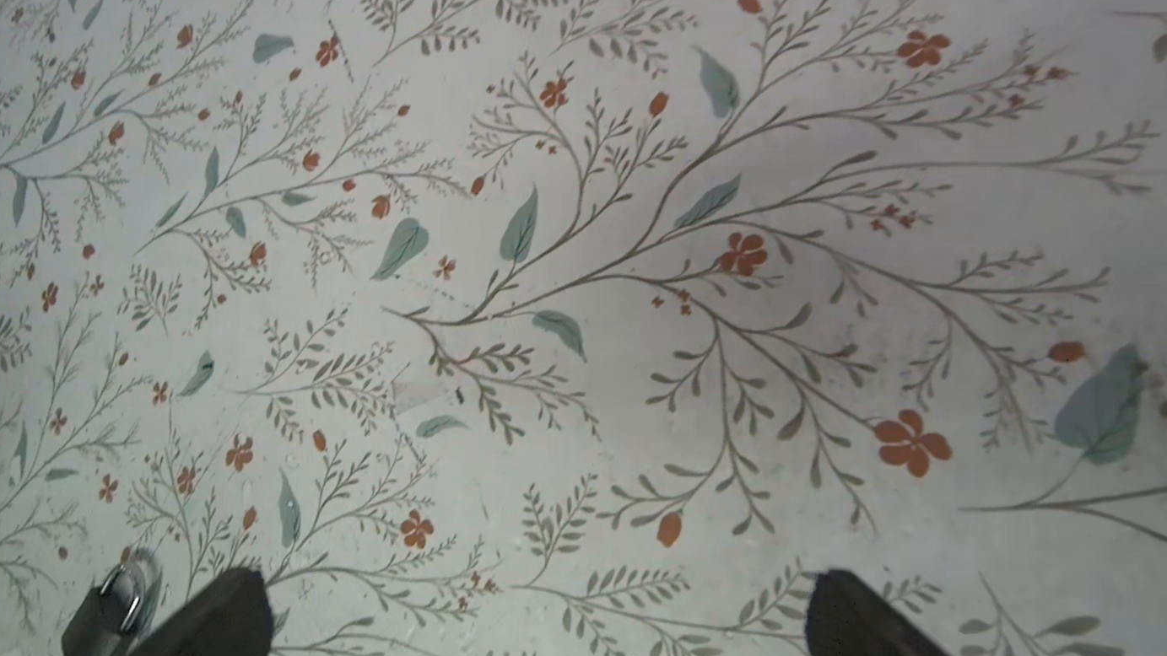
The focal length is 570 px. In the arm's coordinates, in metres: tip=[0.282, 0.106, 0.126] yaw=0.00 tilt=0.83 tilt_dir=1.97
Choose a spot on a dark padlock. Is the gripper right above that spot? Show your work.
Dark padlock: at (99, 637)
Going straight down, the gripper lands at: (666, 524)
Offset right in the picture: about -0.265 m
Offset up in the picture: about -0.053 m
Picture right, in the arm's axes = (cos(yaw), sin(yaw)) = (cos(0.00), sin(0.00)) = (1.000, 0.000)
Picture up, in the arm's axes = (-sin(yaw), cos(yaw)) = (0.000, 1.000)
Move = offset right * picture right + offset up * picture up = -0.265 * (1.000, 0.000) + (-0.053) * (0.000, 1.000) = (-0.265, -0.053) m
Goal = tip + move = (0.282, 0.106) + (-0.265, -0.053) = (0.017, 0.053) m
Length of the move = sqrt((-0.265)^2 + (-0.053)^2) = 0.270 m
Lined up (within 0.02 m)? 0.270 >= 0.02, so no
